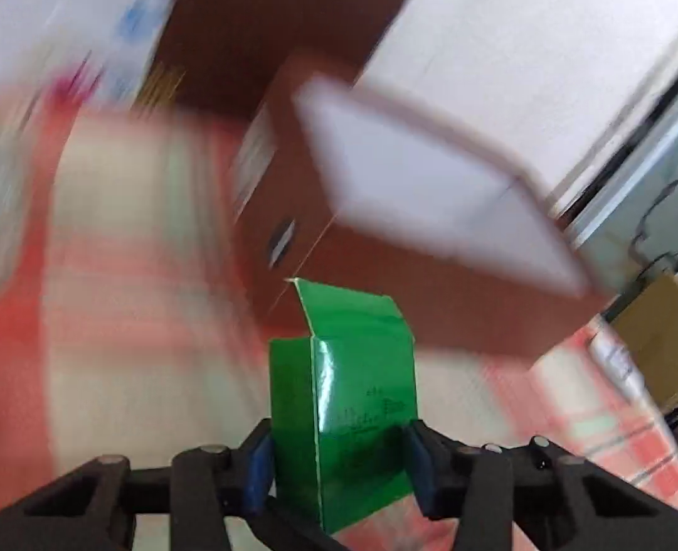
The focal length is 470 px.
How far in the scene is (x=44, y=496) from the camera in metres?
0.07

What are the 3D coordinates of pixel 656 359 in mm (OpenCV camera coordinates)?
(908, 217, 1099)

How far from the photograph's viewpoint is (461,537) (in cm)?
6.3

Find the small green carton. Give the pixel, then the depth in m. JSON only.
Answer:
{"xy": [353, 410], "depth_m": 0.135}

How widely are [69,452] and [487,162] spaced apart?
0.43m

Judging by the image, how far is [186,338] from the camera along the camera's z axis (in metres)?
0.25

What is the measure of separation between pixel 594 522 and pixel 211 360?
216mm

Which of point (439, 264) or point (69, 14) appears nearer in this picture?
point (439, 264)

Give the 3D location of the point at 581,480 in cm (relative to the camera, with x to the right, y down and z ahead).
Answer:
(4.8, 3.9, 7.7)

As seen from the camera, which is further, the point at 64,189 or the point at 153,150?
the point at 153,150

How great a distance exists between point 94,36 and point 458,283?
1.172 feet

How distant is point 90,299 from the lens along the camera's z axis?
229mm

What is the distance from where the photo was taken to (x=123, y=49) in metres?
0.35

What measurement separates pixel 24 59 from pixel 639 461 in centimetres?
72.3

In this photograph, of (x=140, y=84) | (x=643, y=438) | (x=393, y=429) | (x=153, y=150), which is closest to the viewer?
(x=393, y=429)

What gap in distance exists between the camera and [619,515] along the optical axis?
6.9 cm

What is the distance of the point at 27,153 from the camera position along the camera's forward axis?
0.27 metres

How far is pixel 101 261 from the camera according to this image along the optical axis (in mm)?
251

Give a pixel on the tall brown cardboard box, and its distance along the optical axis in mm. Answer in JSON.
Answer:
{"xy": [390, 241], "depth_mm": 233}
